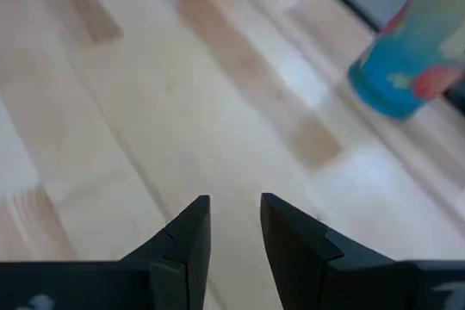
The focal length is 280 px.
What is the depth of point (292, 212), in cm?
8.6
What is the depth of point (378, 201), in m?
0.181
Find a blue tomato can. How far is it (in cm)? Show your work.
Position in the image: (424, 52)
Opposite edges: (390, 21), (456, 81)
Apparent size = √((456 − 390)² + (81 − 21)²) = 89 px
True size ≈ 6.1 cm
Distance from the camera = focal length × true size / apparent size = 280 × 6.1 / 89 = 19.2 cm
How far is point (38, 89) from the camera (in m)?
0.163
